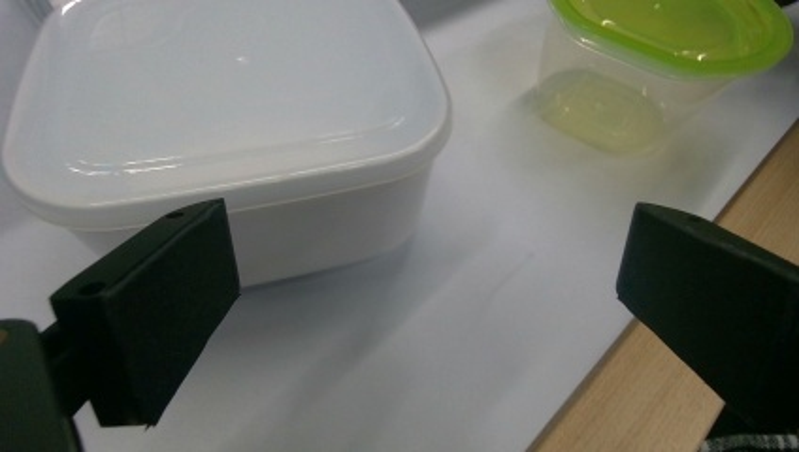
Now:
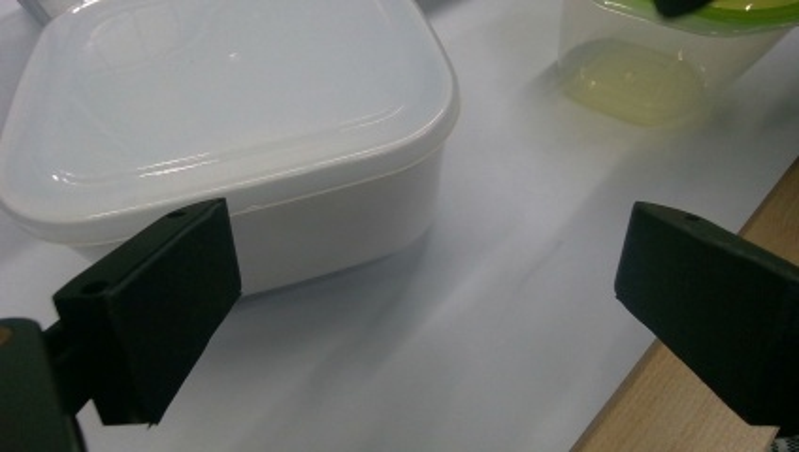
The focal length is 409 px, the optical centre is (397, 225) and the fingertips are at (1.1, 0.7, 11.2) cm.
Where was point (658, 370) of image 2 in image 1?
[611, 374]
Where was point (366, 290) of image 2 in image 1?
[352, 290]
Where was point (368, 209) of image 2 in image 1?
[359, 215]
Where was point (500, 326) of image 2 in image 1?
[475, 329]
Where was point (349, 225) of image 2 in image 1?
[341, 226]
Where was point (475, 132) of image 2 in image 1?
[458, 147]
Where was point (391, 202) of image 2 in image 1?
[381, 209]
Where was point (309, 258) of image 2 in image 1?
[301, 257]
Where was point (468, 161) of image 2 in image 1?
[449, 173]
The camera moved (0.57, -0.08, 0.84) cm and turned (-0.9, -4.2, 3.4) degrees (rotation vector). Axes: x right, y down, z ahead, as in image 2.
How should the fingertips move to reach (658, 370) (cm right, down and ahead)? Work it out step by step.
In image 1: (611, 374)
Lens distortion: small, but the parallax is too slight for a reliable depth
Depth ≈ 13.3 cm
Right of the camera = (x − centre x) × depth ÷ focal length = (658 − 397) × 13.3 ÷ 409 = 8.5 cm
Down from the camera = (y − centre y) × depth ÷ focal length = (370 − 225) × 13.3 ÷ 409 = 4.7 cm
From the fingertips = (right, down, depth) − fingertips = (8.5, 4.7, 13.3) − (1.1, 0.7, 11.2) = (7.4, 4.0, 2.1) cm
Between the fingers? no
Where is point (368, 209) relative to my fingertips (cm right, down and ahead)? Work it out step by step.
In image 1: (359, 215)
Lens distortion: small
Without the rotation = (359, 215) rotated by (0.9, 4.2, -3.4) degrees = (388, 210)
Disparity in x = 388 − 368 = 20 px
Pixels from centre = 388 − 397 = -9 px
Depth = (focal length × move right − pixels from centre × move ahead) ÷ disparity = (409 × 0.57 − (-9) × 0.84) ÷ 20 = (233.13 − (-7.56)) ÷ 20 = 240.69 ÷ 20 = 12.0 cm
Right of the camera = (x − centre x) × depth ÷ focal length = (368 − 397) × 12.0 ÷ 409 = -0.9 cm
Down from the camera = (y − centre y) × depth ÷ focal length = (209 − 225) × 12.0 ÷ 409 = -0.5 cm
From the fingertips = (right, down, depth) − fingertips = (-0.9, -0.5, 12.0) − (1.1, 0.7, 11.2) = (-2.0, -1.2, 0.8) cm
Between the fingers? maybe
